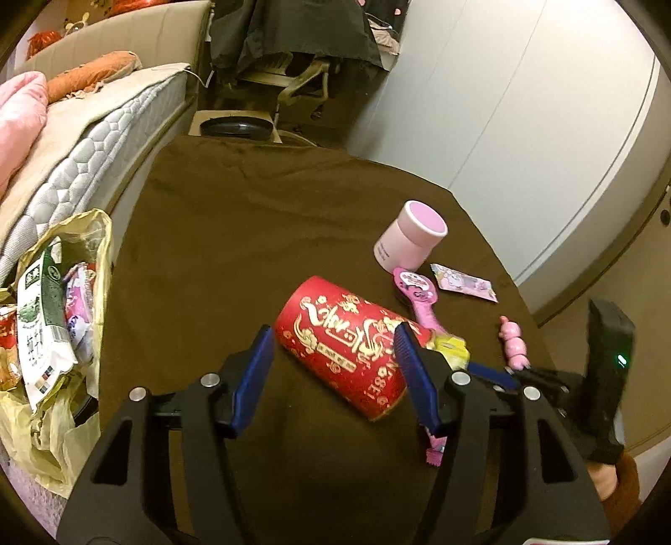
which is deeper point column 200, row 191 or point column 520, row 381
Answer: point column 200, row 191
What's the range from the camera to point column 268, row 78? Answer in mm. No need to be exact.
Answer: 787
Does point column 378, row 102 lie beyond 700 millimetres of the camera? (yes/no)
Answer: yes
Compared with point column 174, row 335, is point column 501, row 160 farther from the camera? (yes/no)
Answer: yes
